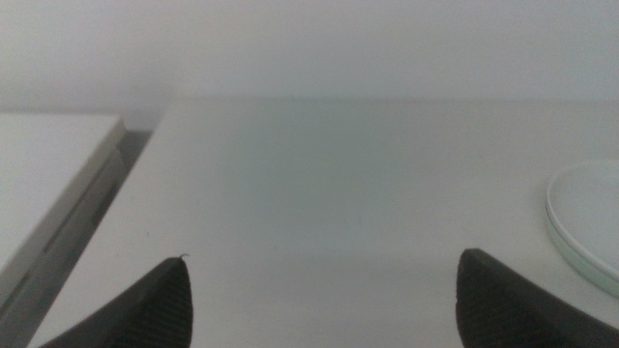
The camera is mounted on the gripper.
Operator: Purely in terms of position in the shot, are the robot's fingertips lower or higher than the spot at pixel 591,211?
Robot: lower
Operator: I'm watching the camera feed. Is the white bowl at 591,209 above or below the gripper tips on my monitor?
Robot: above
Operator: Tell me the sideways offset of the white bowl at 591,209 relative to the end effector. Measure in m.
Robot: 0.275 m to the right
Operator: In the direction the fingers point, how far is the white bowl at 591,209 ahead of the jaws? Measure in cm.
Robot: 29.3 cm
